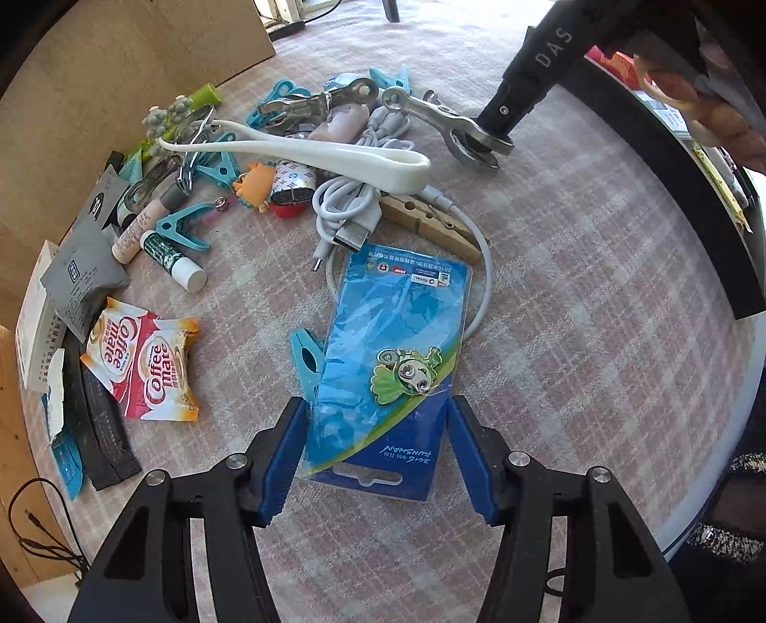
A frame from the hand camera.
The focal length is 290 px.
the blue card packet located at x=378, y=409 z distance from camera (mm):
113
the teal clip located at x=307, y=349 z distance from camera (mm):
133
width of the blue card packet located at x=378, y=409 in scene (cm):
5.4
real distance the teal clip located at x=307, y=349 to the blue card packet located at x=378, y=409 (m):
0.045
